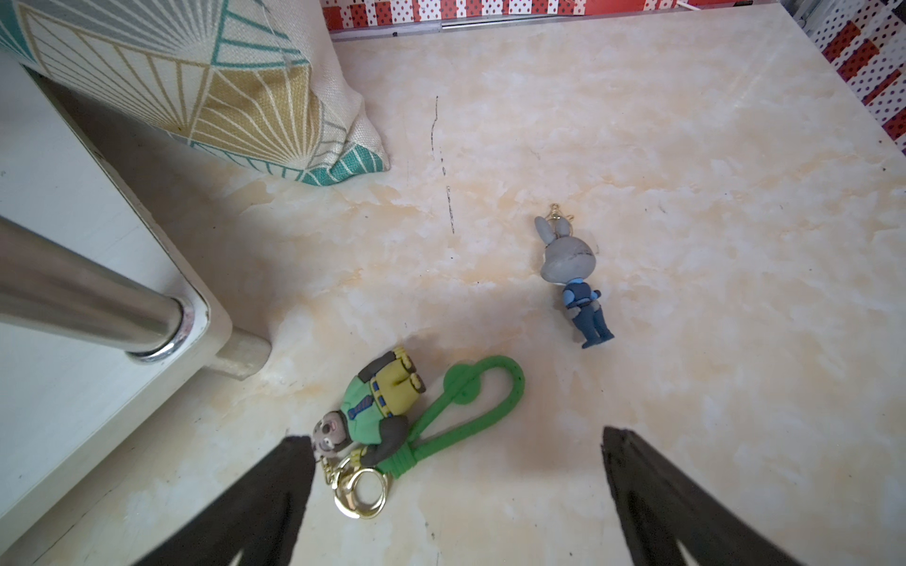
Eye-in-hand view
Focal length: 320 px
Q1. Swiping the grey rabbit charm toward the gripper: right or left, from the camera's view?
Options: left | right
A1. left

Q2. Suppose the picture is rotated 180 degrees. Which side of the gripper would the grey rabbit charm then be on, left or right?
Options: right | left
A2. left

